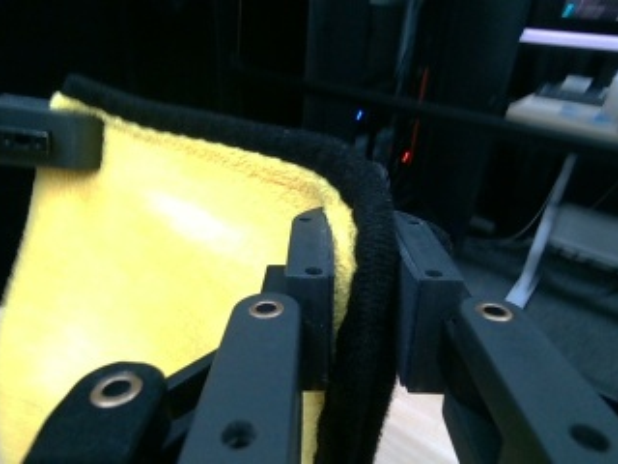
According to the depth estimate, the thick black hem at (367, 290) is 8.4 cm from the camera.
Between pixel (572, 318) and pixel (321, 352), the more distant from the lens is pixel (572, 318).
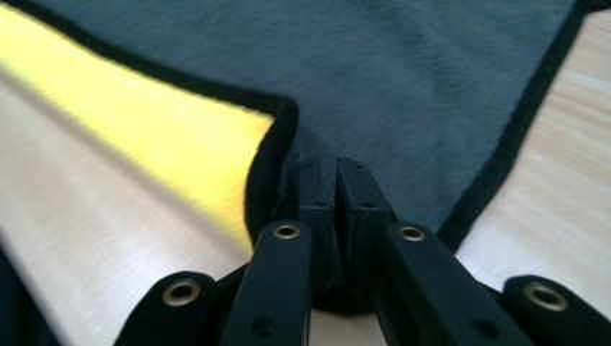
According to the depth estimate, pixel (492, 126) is 14.9 cm from the camera.
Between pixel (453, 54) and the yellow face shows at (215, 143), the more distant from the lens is pixel (453, 54).
